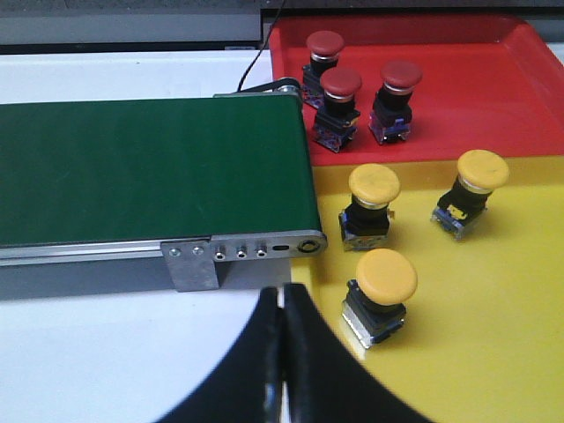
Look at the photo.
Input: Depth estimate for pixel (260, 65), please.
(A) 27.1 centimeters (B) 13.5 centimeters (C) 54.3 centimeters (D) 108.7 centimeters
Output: (C)
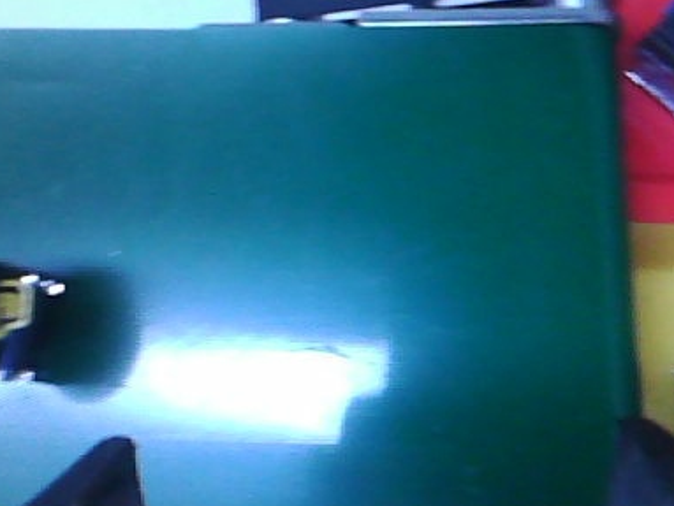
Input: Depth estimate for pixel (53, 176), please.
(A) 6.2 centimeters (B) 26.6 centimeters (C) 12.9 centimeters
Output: (B)
